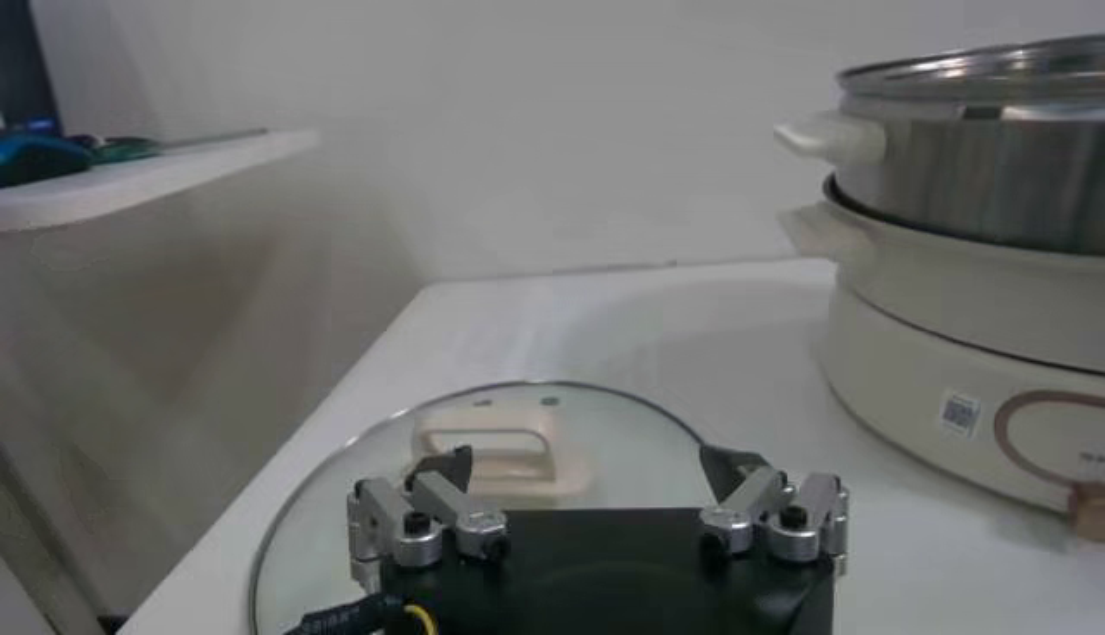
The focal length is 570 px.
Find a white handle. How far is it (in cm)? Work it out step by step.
Position in the image: (834, 137)
Edge pixels: (777, 138), (884, 138)
Apparent size = 884 − 777 = 107 px
Physical size ≈ 5.9 cm
Depth = focal length × physical size / apparent size = 570 × 5.9 / 107 = 31.4 cm
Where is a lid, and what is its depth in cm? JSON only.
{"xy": [584, 463], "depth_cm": 34.1}
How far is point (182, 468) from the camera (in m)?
0.948
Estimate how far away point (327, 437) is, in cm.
45.0
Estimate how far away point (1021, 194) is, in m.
0.249
